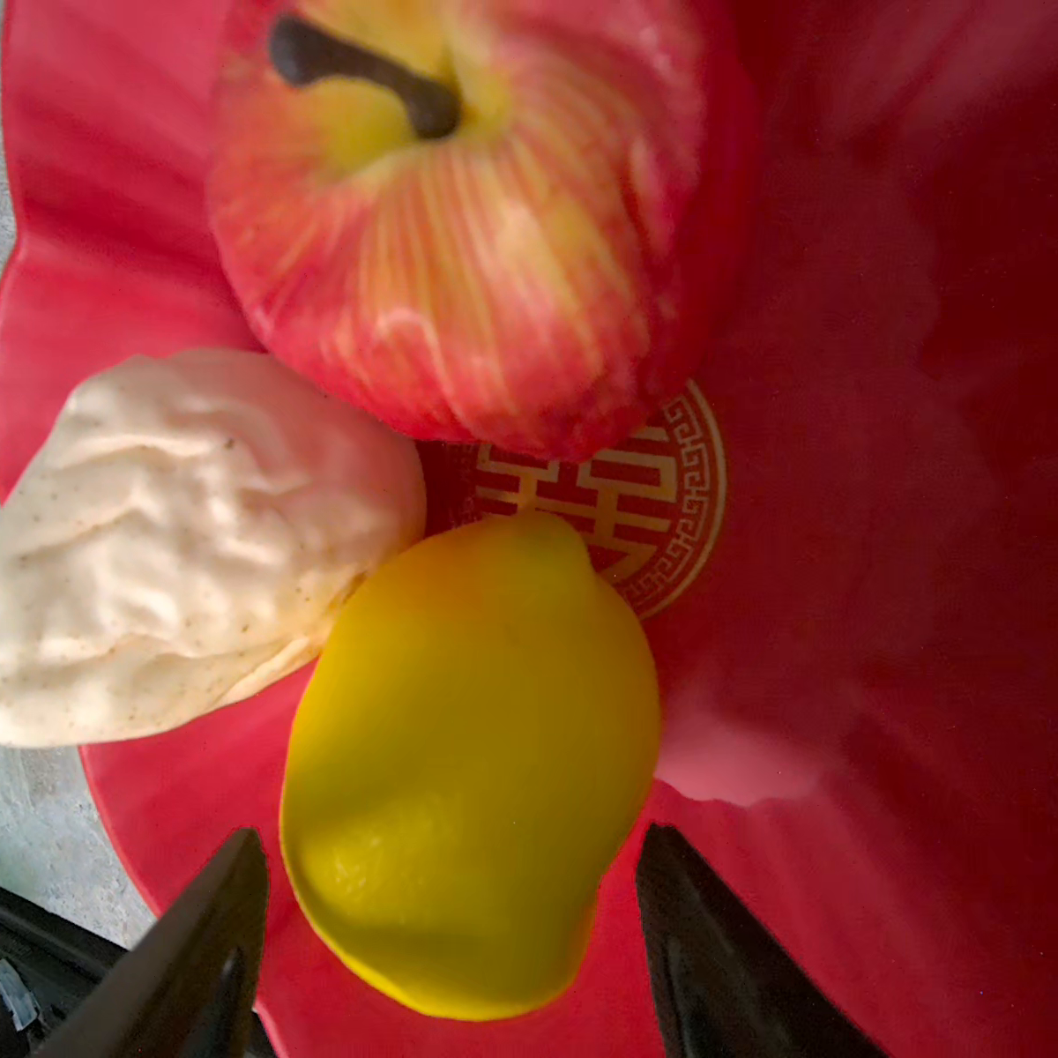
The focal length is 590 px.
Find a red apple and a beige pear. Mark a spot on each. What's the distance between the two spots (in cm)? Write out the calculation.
Red apple: pixel (450, 231), depth ≈ 5.5 cm
Beige pear: pixel (167, 557), depth ≈ 9.3 cm
Offset across the image ≈ 5.4 cm
Depth offset = 9.3 − 5.5 = 3.8 cm
Distance = √(offset across the image² + depth offset²) = √(5.4² + 3.8²) = 6.6 cm
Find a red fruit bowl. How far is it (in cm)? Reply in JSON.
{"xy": [952, 460], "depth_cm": 9.0}
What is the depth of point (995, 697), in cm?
8.8
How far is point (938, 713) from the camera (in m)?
0.09
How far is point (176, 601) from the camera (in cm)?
9.4
